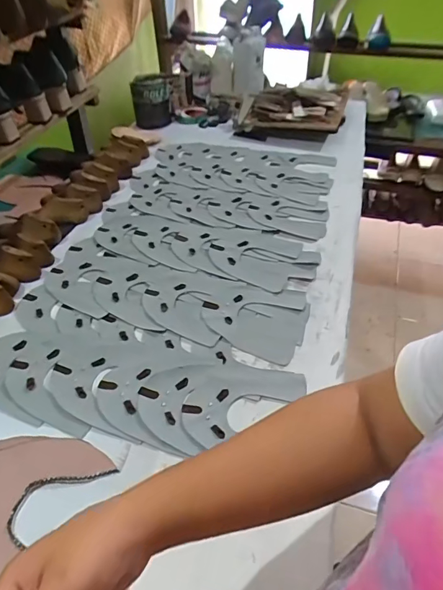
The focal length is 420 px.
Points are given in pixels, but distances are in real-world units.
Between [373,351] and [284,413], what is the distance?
1416mm

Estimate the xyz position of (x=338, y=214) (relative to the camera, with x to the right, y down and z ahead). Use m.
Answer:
(0.255, -0.177, 0.926)

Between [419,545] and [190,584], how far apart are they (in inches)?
12.68

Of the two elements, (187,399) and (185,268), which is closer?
(187,399)

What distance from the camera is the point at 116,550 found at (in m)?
0.250

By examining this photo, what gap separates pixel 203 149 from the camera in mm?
1169

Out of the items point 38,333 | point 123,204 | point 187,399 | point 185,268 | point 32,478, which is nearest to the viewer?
point 32,478

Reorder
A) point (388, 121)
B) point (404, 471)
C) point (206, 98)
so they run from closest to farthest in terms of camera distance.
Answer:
point (404, 471) → point (206, 98) → point (388, 121)

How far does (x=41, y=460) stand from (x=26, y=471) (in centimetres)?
1.9

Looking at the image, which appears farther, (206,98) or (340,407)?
(206,98)

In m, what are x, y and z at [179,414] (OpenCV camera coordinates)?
(-0.056, 0.160, 0.564)

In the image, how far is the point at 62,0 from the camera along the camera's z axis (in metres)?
0.891

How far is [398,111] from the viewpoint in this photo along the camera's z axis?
1.544 metres

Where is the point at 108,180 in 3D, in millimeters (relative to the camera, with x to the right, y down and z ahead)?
(-258, -263, 969)

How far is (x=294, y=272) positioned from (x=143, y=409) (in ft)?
1.202

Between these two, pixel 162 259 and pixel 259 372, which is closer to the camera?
pixel 259 372

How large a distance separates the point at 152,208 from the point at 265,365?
48.6 centimetres

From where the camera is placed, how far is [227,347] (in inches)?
25.43

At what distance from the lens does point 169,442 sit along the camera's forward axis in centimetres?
53.7

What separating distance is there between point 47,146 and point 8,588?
1390 millimetres

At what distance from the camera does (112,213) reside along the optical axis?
0.928 metres

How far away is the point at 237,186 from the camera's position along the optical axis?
1.009 meters

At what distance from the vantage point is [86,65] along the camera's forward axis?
184.4cm
